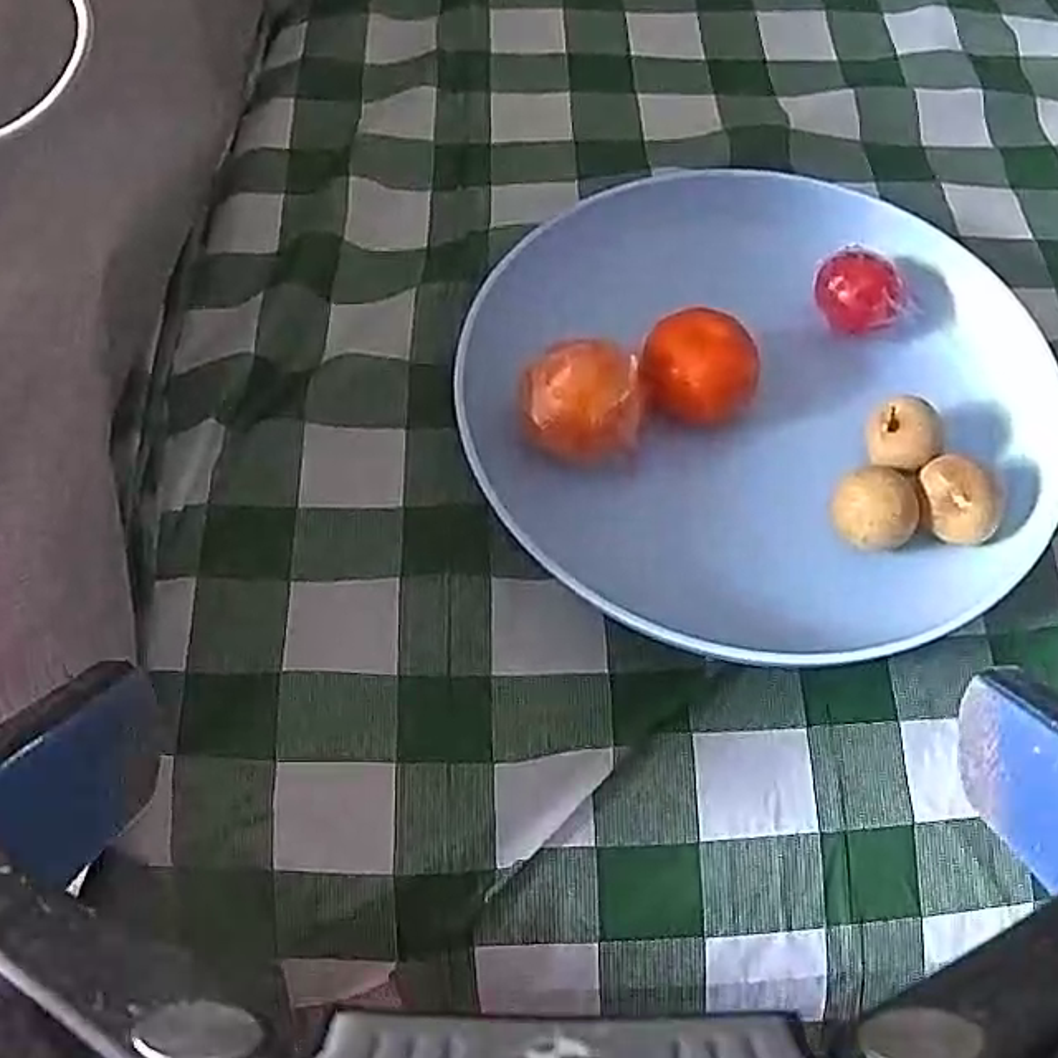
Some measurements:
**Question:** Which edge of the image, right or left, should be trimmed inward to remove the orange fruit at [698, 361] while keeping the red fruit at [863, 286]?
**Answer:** left

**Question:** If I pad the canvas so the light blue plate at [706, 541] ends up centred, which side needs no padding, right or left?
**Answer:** left

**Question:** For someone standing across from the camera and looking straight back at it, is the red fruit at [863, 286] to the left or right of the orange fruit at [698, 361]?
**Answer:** left

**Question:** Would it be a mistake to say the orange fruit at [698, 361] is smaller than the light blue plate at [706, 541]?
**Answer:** no

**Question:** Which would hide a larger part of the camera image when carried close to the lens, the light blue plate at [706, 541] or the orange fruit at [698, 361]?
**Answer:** the light blue plate

